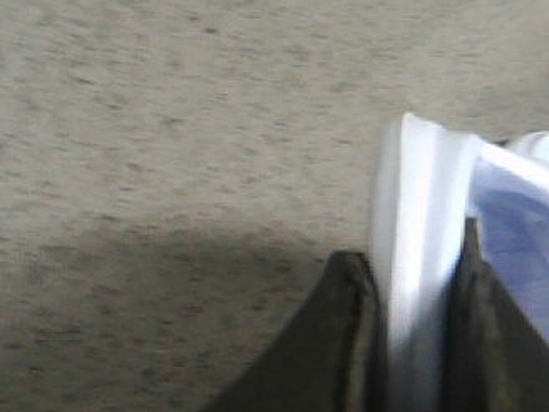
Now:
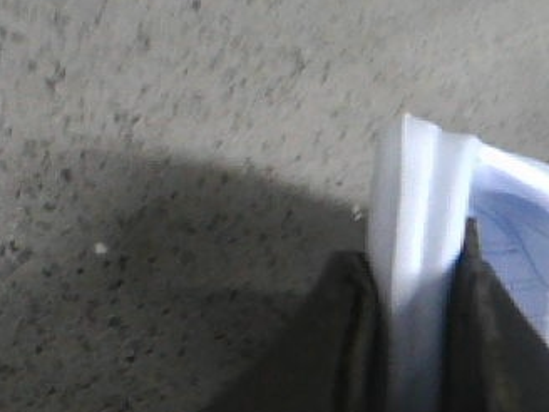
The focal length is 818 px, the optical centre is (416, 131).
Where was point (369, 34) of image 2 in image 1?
[374, 16]
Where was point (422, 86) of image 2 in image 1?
[429, 48]
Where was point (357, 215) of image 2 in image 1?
hidden
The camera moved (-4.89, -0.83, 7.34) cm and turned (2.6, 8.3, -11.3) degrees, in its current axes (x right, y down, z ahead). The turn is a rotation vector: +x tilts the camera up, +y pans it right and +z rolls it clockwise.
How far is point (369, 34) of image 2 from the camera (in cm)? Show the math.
In image 1: (374, 16)
Lens distortion: small
Corrected for the turn = (374, 16) rotated by (-2.6, -8.3, 11.3) degrees = (275, 34)
Disparity in x = 275 - 369 = -94 px
Pixels from centre = 275 - 416 = -141 px
Depth = (focal length × move right - pixels from centre × move ahead) / disparity = (818 × (-4.89) - (-141) × 7.34) / (-94) = (-4000.02 - (-1034.94)) / (-94) = -2965.08 / (-94) = 31.5 cm
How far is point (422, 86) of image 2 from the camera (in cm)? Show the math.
In image 1: (429, 48)
Lens distortion: small
Corrected for the turn = (429, 48) rotated by (-2.6, -8.3, 11.3) degrees = (323, 77)
Disparity in x = 323 - 422 = -99 px
Pixels from centre = 323 - 416 = -93 px
Depth = (focal length × move right - pixels from centre × move ahead) / disparity = (818 × (-4.89) - (-93) × 7.34) / (-99) = (-4000.02 - (-682.62)) / (-99) = -3317.4 / (-99) = 33.5 cm
